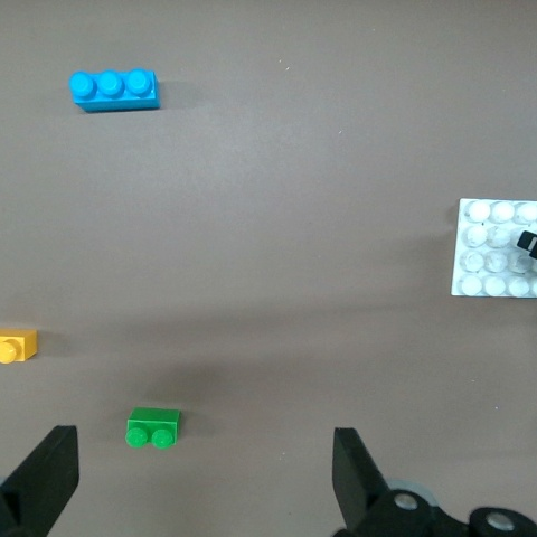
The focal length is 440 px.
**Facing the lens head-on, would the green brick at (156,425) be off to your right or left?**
Right

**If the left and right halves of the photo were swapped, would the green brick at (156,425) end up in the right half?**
Yes

